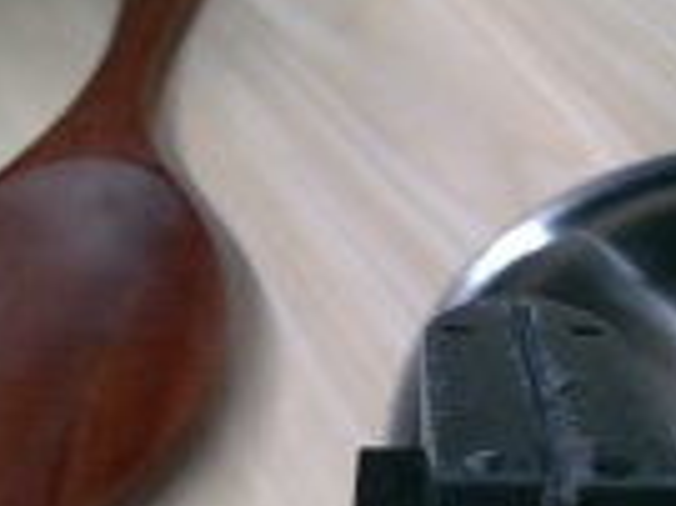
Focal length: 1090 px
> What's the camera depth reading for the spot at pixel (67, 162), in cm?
Approximately 22.7 centimetres.
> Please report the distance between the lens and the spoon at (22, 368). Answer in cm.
Approximately 19.8 centimetres.
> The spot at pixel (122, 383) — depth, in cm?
Approximately 19.0 centimetres.
